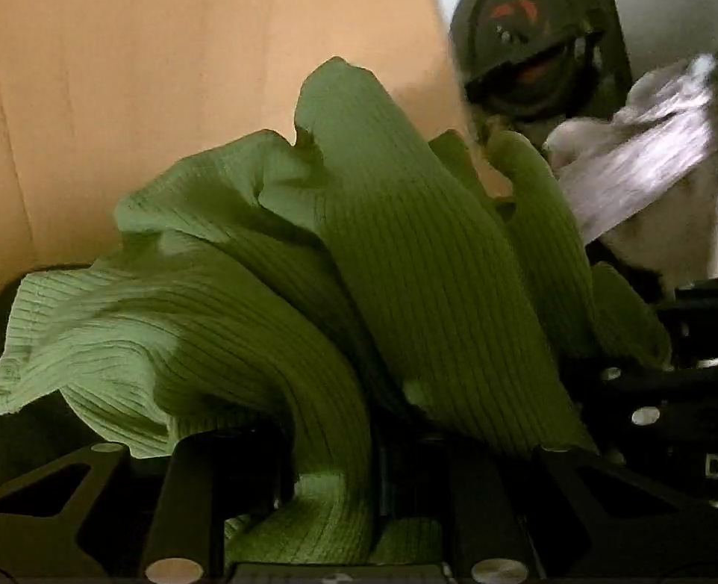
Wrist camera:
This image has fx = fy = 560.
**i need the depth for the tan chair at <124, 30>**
Approx. 25.8 centimetres

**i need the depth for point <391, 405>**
Approx. 10.8 centimetres

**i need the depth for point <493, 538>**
Approx. 6.8 centimetres

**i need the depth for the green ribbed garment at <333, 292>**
Approx. 11.1 centimetres

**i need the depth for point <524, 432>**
Approx. 10.1 centimetres

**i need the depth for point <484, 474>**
Approx. 8.5 centimetres

